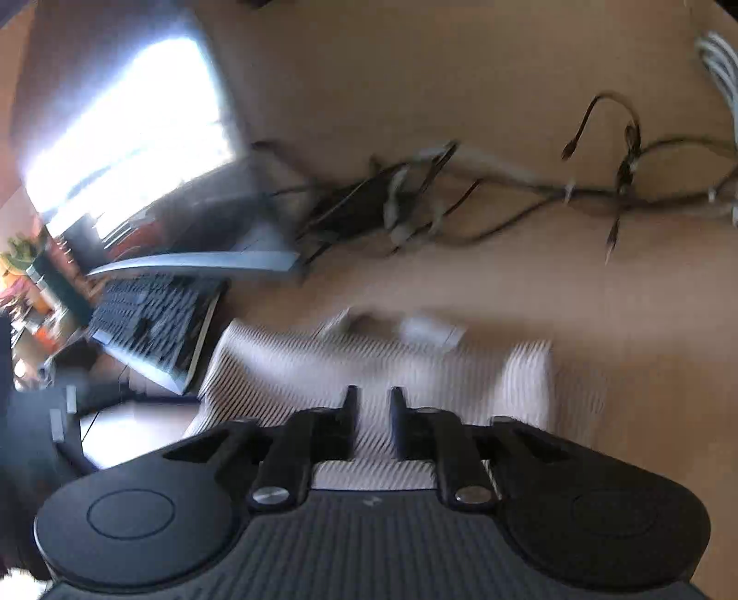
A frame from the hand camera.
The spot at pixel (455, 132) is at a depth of 11 inches.
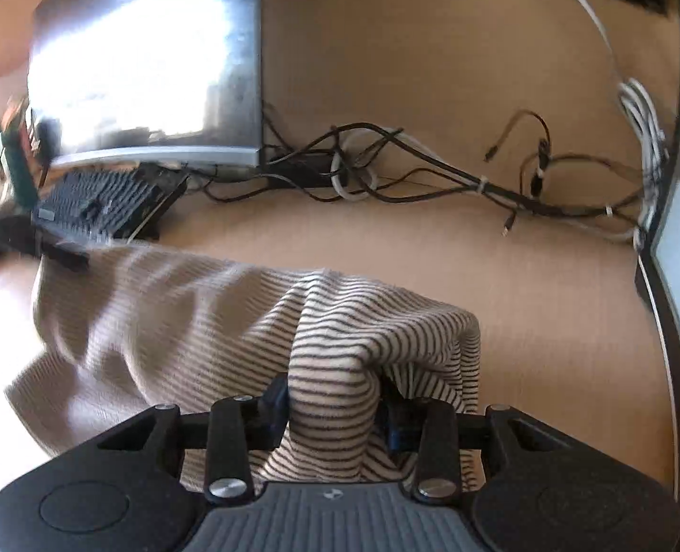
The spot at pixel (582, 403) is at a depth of 7 inches.
